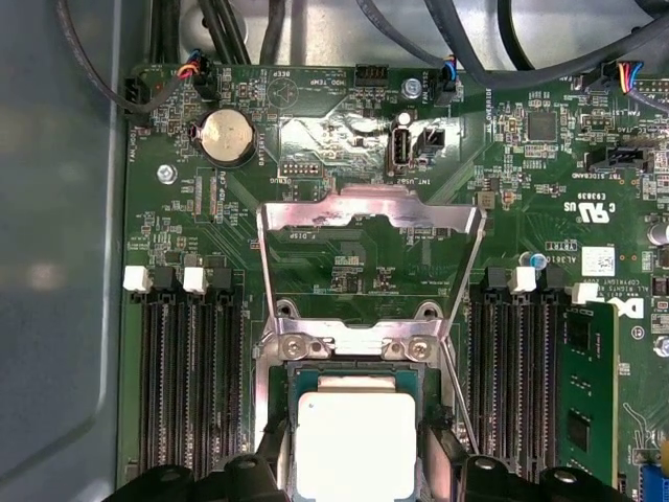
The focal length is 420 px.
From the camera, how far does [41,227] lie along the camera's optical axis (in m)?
0.119

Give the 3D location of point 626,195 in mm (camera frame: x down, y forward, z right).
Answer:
(-24, 163, 116)

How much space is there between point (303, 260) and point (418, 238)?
0.045 m

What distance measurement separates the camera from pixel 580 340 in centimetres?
14.3

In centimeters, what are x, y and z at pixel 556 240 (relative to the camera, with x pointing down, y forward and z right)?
(-0.7, 16.2, 8.8)

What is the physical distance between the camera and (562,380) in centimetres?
15.2

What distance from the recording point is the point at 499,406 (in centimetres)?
15.7

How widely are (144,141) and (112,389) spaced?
0.096 metres

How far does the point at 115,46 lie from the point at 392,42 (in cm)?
11.0

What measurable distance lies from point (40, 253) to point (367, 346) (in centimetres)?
10.9

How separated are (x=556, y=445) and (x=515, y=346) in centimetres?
4.0

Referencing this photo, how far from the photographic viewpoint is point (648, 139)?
0.160 meters

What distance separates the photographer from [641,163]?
0.158 meters

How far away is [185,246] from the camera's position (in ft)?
0.527

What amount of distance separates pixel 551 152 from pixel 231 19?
14.3cm

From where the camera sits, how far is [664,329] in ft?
0.529

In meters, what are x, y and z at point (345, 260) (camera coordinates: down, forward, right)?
(0.002, 0.161, 0.005)

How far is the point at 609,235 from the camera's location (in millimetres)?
162
